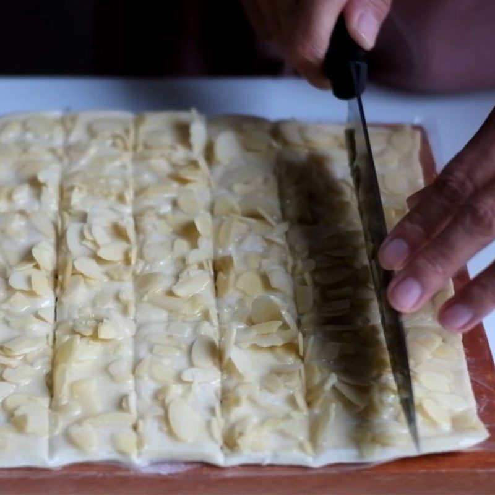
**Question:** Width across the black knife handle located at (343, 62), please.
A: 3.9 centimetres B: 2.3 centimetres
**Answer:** B: 2.3 centimetres

